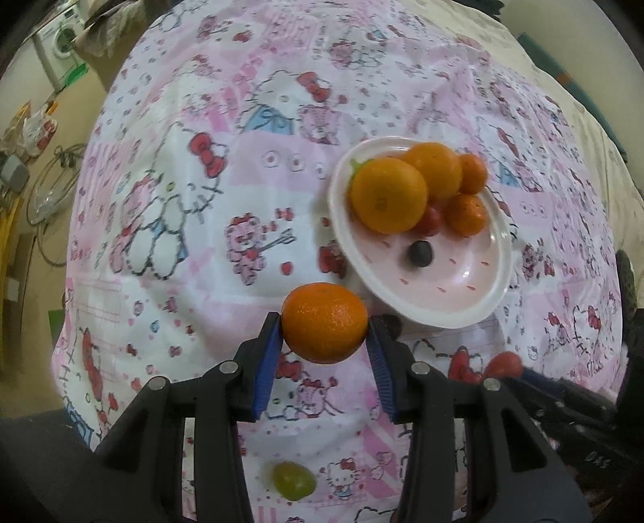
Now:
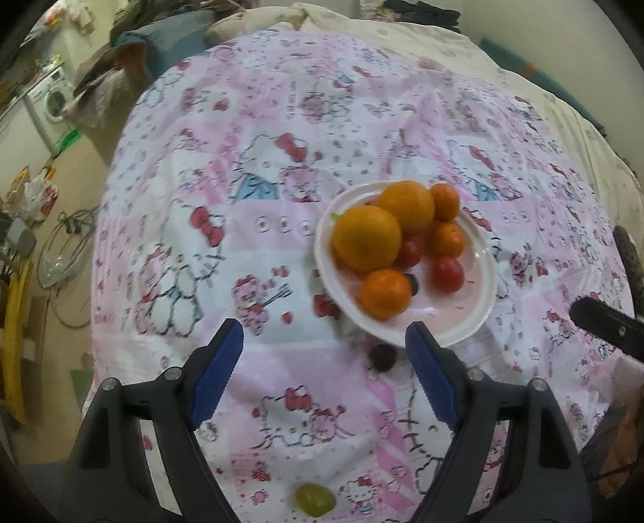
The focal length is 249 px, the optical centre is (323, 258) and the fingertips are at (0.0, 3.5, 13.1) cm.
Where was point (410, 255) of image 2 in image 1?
[430, 222]
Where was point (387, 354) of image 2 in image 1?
[392, 326]
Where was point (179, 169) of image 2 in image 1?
[186, 93]
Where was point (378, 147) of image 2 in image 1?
[407, 104]
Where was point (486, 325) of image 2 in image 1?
[494, 312]
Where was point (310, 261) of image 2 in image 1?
[321, 208]
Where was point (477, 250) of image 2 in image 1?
[495, 233]
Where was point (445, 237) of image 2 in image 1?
[468, 210]
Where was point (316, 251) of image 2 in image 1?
[330, 198]
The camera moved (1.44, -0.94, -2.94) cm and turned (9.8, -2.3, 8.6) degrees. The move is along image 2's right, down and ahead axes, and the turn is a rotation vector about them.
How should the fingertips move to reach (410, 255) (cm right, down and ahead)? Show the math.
Same point in image 1: (430, 222)
Lens distortion: too large to triangulate
Depth: about 23.4 cm
Right of the camera: about 8.6 cm
Down from the camera: about -0.3 cm
From the fingertips = (right, down, depth) - fingertips = (8.6, -0.3, 23.4) - (0.0, 3.5, 13.1) = (8.6, -3.8, 10.3) cm
Between the fingers? no
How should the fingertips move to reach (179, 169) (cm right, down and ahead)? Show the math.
Same point in image 1: (186, 93)
Lens distortion: too large to triangulate
Depth: about 24.5 cm
Right of the camera: about -17.0 cm
Down from the camera: about -10.5 cm
From the fingertips = (right, down, depth) - fingertips = (-17.0, -10.5, 24.5) - (0.0, 3.5, 13.1) = (-17.0, -14.0, 11.4) cm
Between the fingers? no
